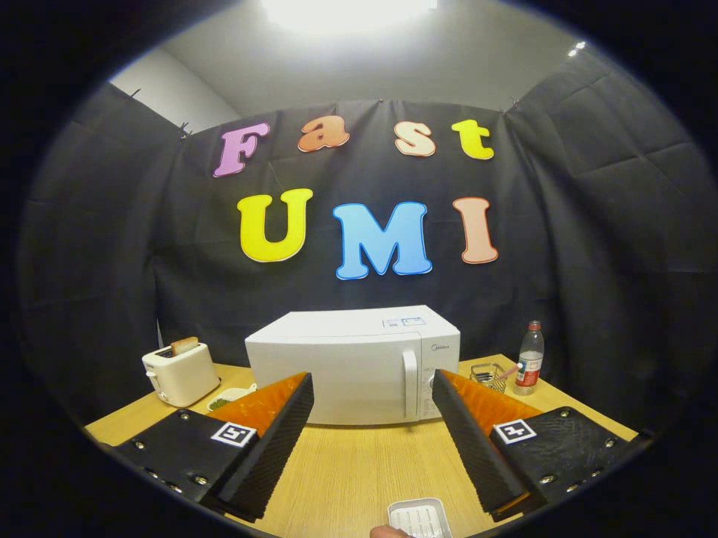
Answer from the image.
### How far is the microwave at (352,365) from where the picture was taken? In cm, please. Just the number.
39.5

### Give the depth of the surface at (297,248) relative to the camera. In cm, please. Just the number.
89.0

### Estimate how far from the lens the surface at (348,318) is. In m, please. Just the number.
0.547

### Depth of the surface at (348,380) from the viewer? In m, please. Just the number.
0.397

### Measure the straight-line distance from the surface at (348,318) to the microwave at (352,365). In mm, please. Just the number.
164

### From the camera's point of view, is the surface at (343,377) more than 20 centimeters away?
Yep

